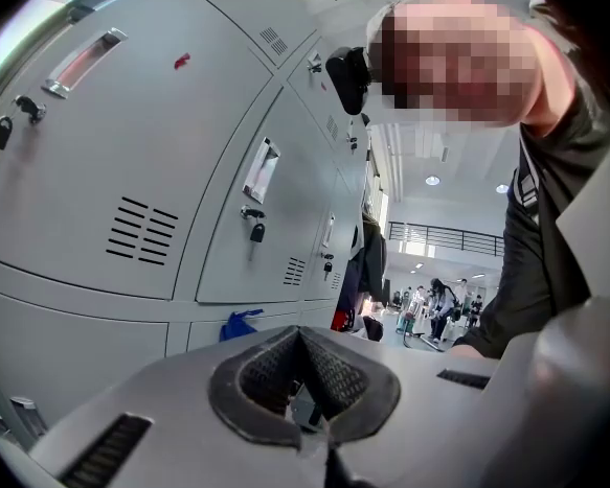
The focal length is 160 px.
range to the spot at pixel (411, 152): 4.252 m.
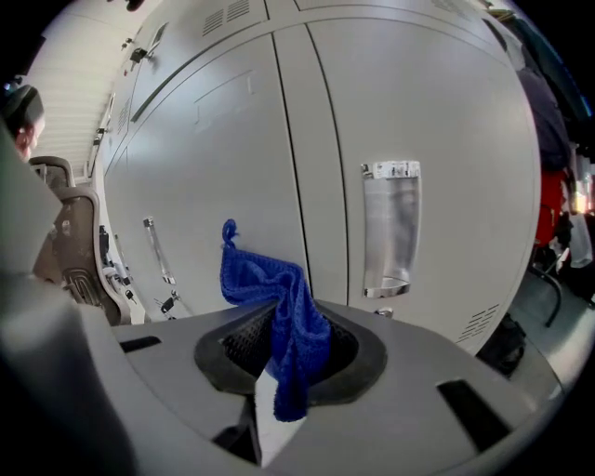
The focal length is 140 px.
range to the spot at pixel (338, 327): 0.068 m.
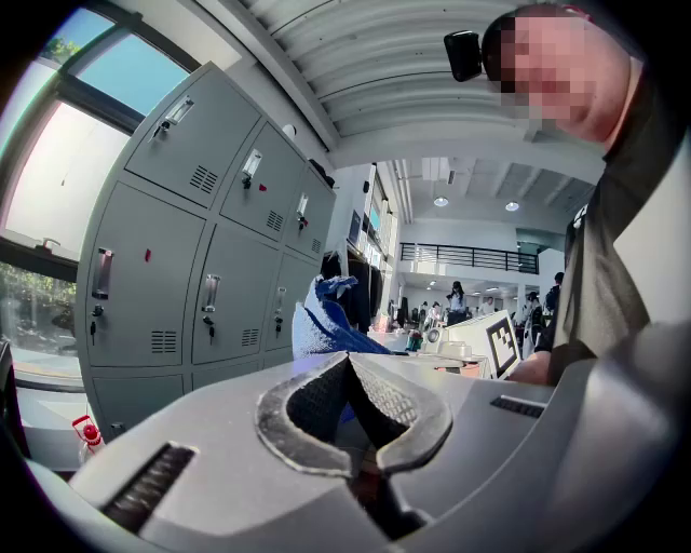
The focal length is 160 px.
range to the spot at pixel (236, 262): 0.469 m.
